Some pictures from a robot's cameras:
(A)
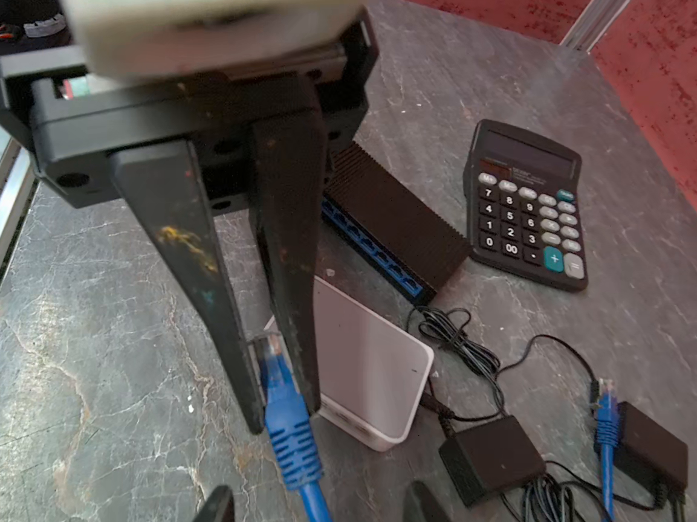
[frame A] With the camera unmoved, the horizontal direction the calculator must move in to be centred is left.
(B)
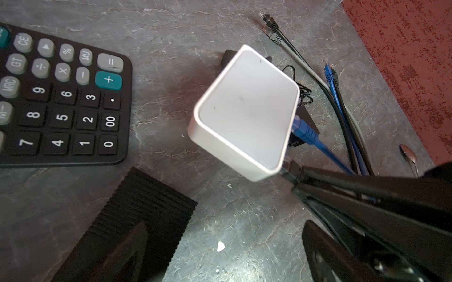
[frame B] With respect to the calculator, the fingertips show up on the right side of the frame.
